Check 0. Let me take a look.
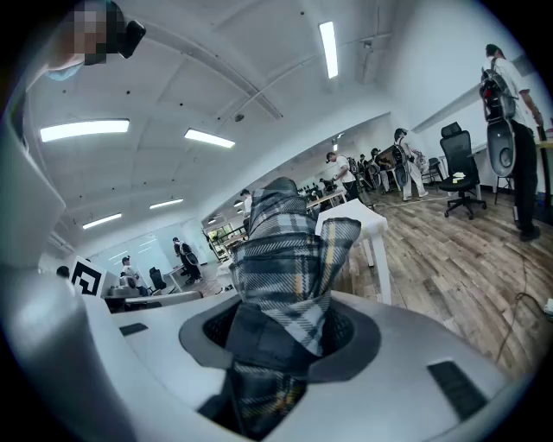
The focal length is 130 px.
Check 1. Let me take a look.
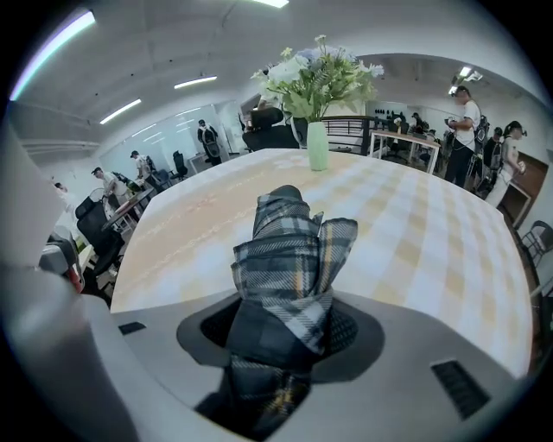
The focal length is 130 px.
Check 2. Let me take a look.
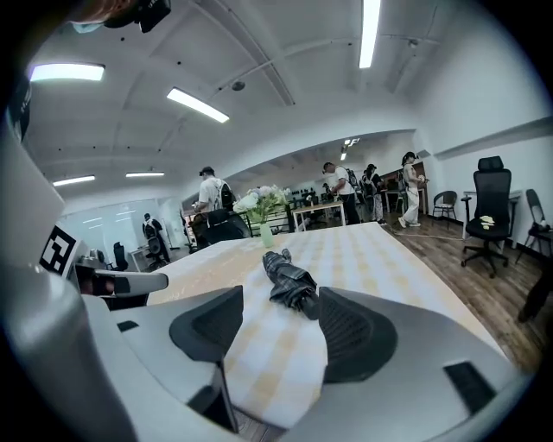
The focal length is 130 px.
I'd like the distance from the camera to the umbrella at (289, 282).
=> The estimated depth of the umbrella at (289, 282) from the camera is 0.24 meters.
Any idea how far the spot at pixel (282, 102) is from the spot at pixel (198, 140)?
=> The real-world distance between the spot at pixel (282, 102) and the spot at pixel (198, 140) is approximately 2.91 meters.
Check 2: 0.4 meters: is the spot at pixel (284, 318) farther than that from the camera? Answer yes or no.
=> No.
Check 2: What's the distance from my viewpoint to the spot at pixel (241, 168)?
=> From where the picture was taken, the spot at pixel (241, 168) is about 3.62 meters away.
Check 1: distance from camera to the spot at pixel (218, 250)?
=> The distance between the lens and the spot at pixel (218, 250) is 0.19 meters.
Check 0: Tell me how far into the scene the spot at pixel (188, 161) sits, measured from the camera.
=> The spot at pixel (188, 161) appears at a camera distance of 3.73 meters.
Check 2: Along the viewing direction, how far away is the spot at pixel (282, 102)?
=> The spot at pixel (282, 102) is at a depth of 2.65 meters.
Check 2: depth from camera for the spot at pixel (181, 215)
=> The z-distance from the camera to the spot at pixel (181, 215) is 4.86 meters.
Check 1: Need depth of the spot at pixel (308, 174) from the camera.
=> The camera sees the spot at pixel (308, 174) at a depth of 0.36 meters.
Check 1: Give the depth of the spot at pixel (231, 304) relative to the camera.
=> From where the picture was taken, the spot at pixel (231, 304) is about 0.08 meters away.
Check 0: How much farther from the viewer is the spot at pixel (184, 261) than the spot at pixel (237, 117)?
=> Subtracting the depth of the spot at pixel (237, 117) from that of the spot at pixel (184, 261) gives 1.49 meters.
